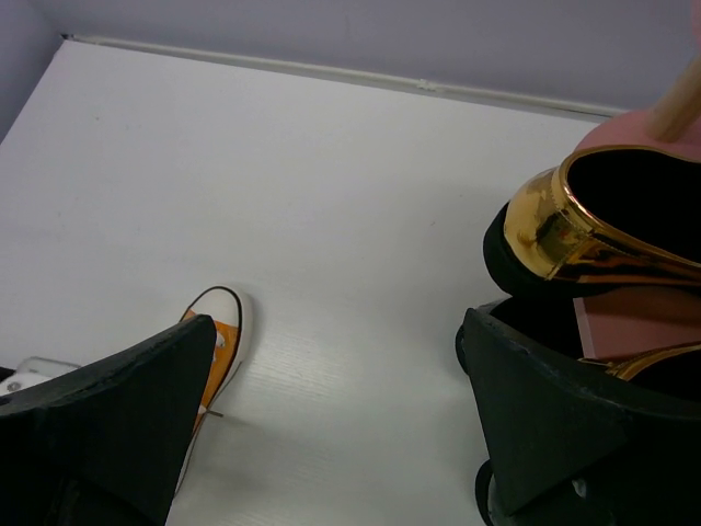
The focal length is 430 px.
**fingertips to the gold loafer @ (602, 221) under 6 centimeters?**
no

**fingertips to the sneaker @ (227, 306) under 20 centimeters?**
no

